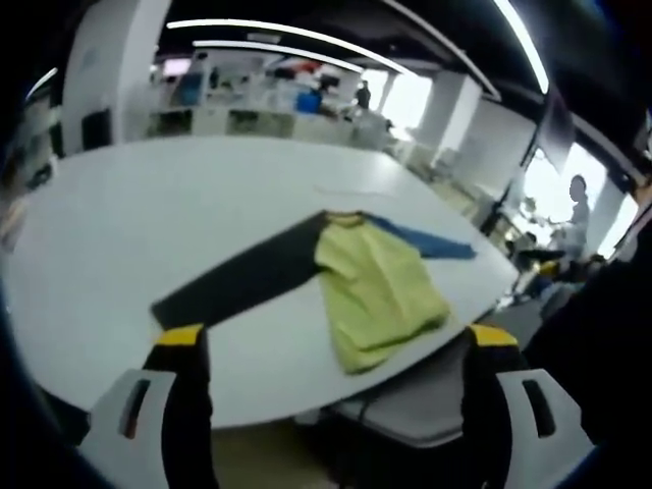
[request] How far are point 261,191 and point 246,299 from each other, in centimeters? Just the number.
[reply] 37.0
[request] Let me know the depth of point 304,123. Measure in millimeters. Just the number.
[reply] 2259
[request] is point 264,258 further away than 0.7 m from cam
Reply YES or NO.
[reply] NO.
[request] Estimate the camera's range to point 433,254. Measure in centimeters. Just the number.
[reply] 59.2
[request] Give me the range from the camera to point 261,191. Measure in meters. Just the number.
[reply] 0.600
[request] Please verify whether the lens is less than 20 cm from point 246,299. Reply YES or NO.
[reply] NO.
